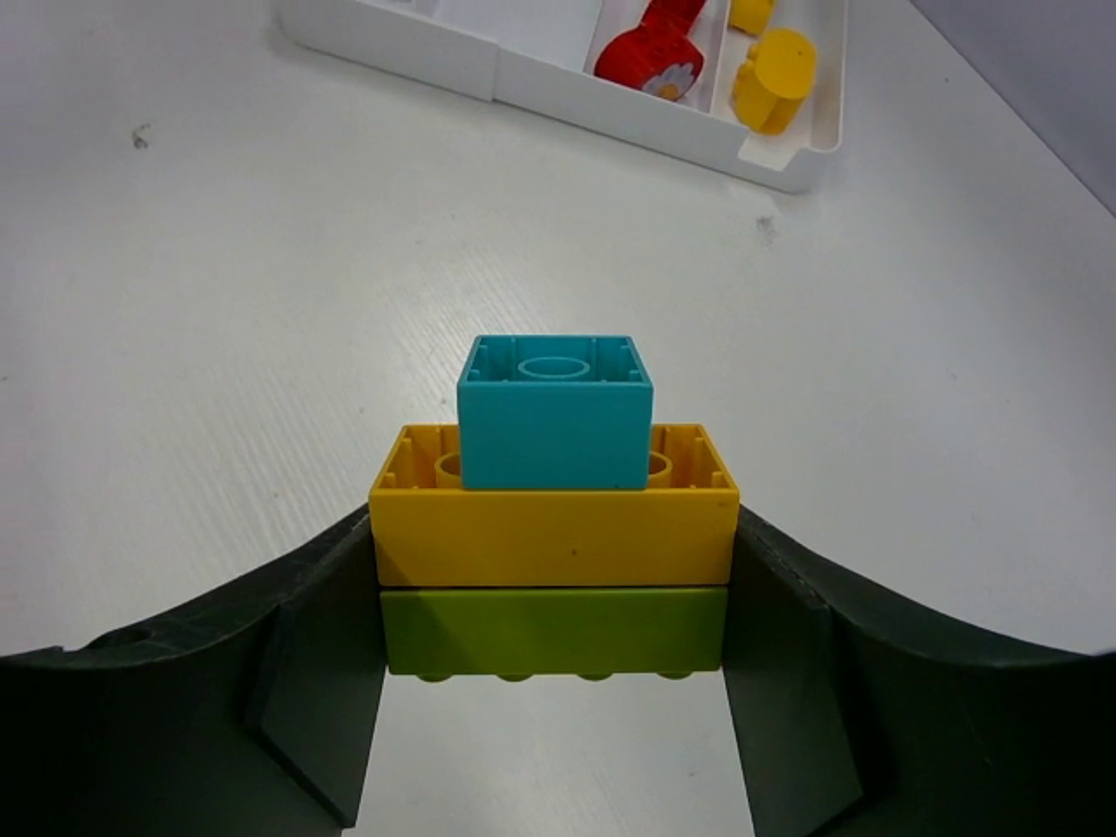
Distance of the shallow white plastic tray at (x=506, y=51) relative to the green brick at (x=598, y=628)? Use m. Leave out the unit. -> 0.353
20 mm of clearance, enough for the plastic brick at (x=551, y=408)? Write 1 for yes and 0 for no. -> 0
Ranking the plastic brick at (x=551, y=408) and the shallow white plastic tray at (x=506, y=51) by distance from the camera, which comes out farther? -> shallow white plastic tray
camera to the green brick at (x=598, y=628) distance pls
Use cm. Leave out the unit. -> 12.7
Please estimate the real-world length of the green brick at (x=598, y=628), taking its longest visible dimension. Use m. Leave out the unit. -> 0.062
